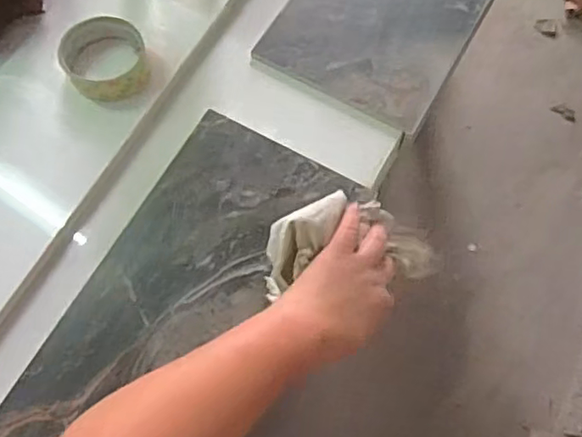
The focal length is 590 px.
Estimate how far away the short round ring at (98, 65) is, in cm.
60.7
